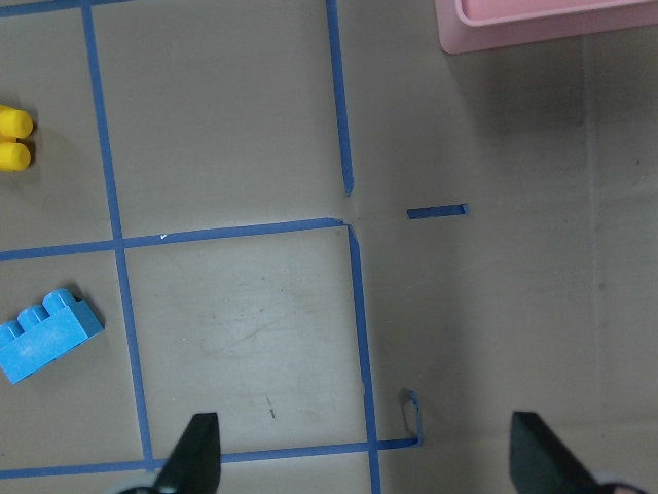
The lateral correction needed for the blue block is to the left.
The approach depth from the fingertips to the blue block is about 301 mm.
